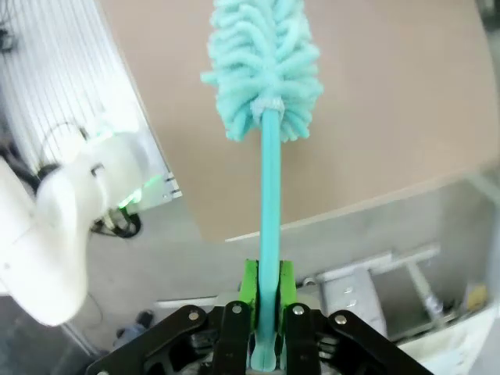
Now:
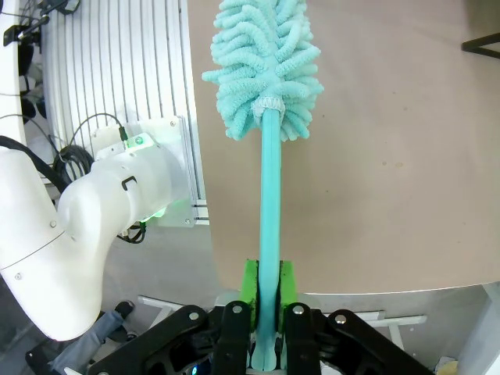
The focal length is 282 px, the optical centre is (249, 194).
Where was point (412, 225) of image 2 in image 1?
[370, 128]
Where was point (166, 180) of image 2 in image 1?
[133, 162]
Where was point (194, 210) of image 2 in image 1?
[168, 184]
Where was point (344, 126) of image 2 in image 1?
hidden
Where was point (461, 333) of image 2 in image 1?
[479, 253]
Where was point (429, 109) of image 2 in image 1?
[346, 15]
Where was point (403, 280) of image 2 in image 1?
[382, 189]
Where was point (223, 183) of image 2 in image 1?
[177, 141]
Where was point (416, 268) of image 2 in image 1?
[391, 172]
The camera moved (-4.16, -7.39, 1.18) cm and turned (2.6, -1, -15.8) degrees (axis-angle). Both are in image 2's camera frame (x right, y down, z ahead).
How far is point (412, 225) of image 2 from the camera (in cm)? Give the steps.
Match in image 1: (370, 128)
Lens distortion: too large to triangulate
Depth: about 37.4 cm
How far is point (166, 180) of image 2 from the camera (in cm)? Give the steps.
Match in image 1: (133, 162)
Lens distortion: too large to triangulate
Depth: about 51.8 cm
